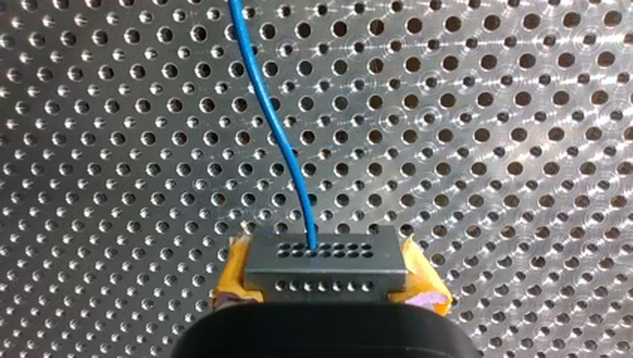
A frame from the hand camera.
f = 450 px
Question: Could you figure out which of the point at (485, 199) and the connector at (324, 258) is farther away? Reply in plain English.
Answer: For the point at (485, 199) versus the connector at (324, 258), the deeper object is the point at (485, 199).

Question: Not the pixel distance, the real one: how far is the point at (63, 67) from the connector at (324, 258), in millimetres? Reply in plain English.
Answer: distance from the point at (63, 67) to the connector at (324, 258) is roughly 239 millimetres

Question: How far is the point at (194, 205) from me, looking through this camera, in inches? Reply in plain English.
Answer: The range from the camera to the point at (194, 205) is 11.5 inches.

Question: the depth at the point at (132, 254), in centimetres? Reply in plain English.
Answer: Seen from the camera, the point at (132, 254) lies at a depth of 31.1 centimetres.

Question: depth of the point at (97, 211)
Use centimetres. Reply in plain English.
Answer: The distance from the camera to the point at (97, 211) is 30.3 centimetres.

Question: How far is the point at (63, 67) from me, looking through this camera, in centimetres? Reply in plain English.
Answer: The point at (63, 67) is at a depth of 27.3 centimetres.

